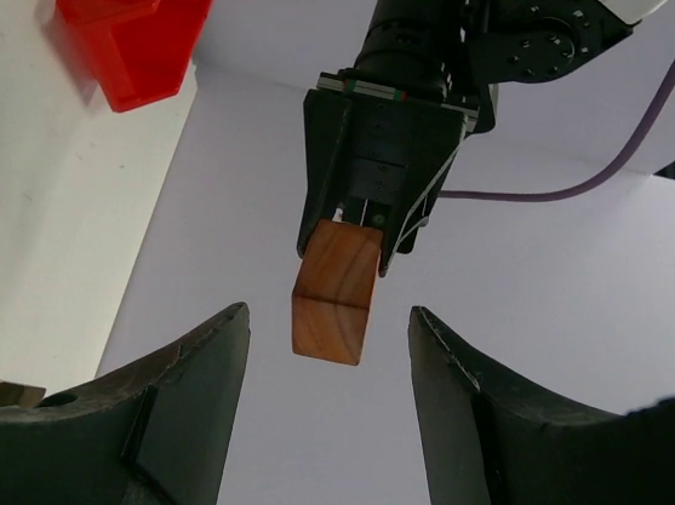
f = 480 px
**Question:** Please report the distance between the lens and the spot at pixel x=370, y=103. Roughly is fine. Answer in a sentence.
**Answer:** Its depth is about 23 cm.

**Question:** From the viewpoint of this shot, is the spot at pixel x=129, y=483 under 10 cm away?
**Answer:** Yes.

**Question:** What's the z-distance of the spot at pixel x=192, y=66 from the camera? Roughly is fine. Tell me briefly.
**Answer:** 78 cm or so.

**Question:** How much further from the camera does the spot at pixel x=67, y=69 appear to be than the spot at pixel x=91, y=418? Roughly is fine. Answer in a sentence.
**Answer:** Depth difference is 37 cm.

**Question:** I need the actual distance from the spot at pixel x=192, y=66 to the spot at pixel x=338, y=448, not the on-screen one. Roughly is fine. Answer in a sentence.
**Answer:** My estimate is 64 cm.

